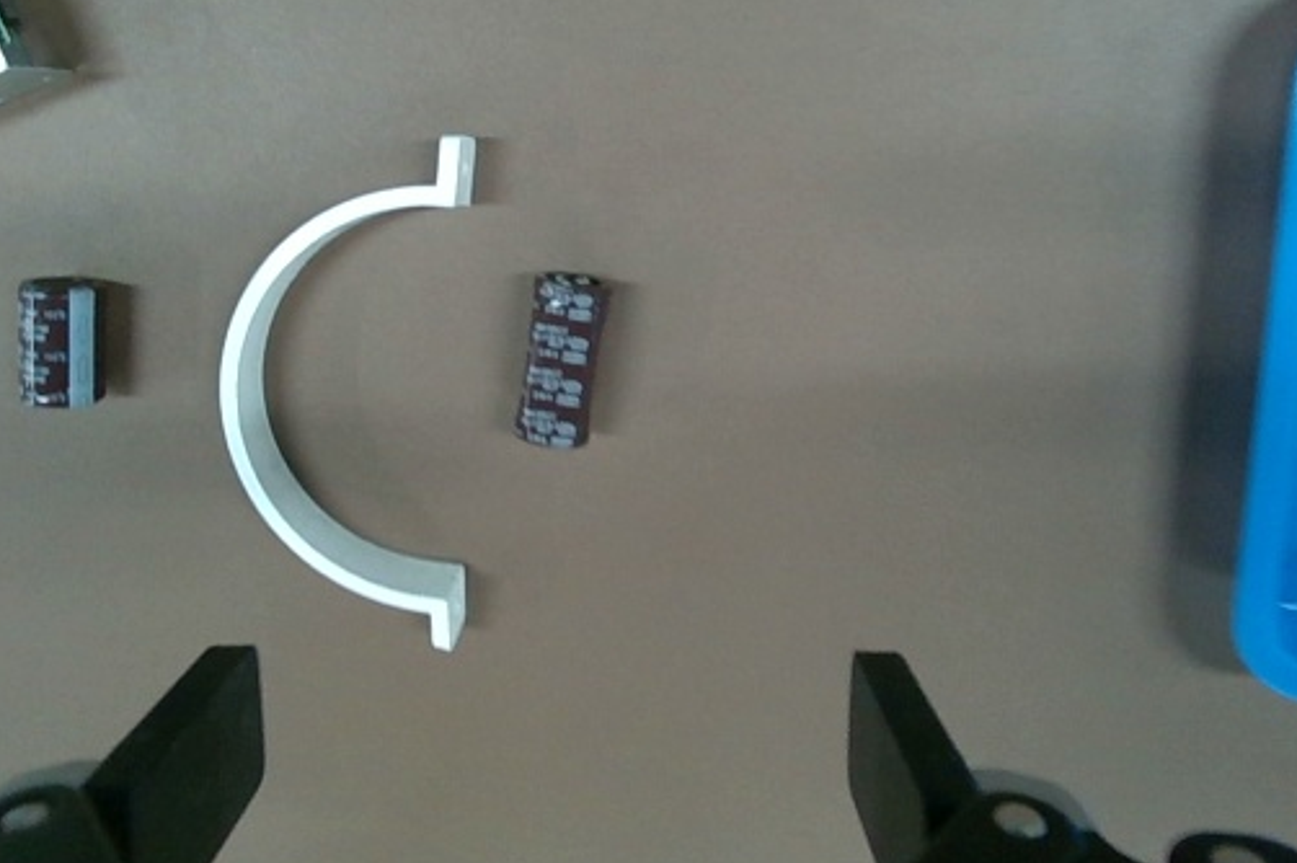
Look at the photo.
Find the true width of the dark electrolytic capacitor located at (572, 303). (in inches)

1 inch

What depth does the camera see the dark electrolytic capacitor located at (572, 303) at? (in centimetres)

36 centimetres

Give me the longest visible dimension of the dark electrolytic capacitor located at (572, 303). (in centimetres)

6 centimetres

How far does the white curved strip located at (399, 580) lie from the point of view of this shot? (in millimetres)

397 millimetres

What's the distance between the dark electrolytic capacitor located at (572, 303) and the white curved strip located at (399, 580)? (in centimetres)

14 centimetres

